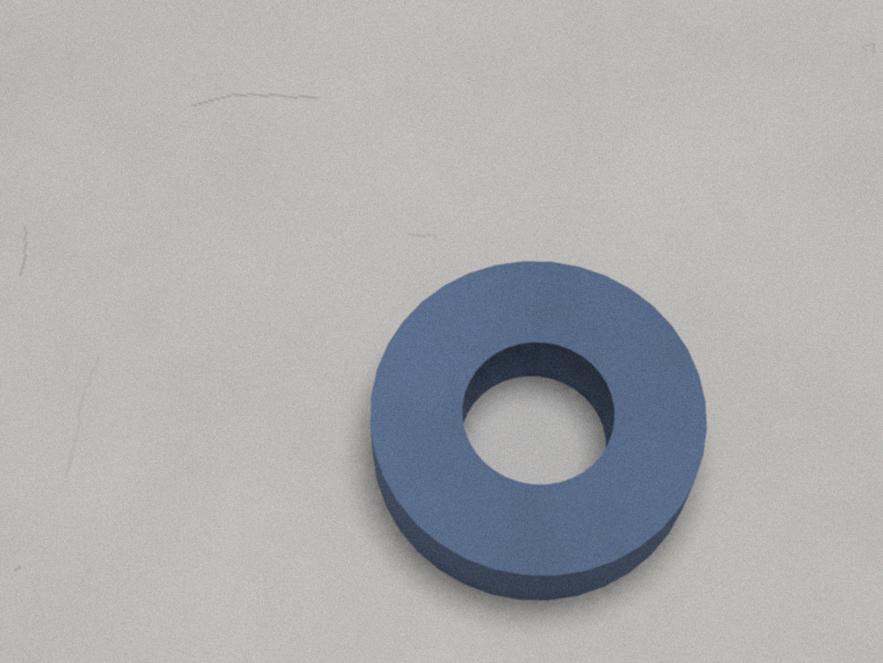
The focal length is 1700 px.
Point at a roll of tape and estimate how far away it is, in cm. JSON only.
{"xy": [570, 349], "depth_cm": 36.3}
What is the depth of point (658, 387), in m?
0.360
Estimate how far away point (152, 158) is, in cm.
40.3
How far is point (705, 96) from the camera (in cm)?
41.2
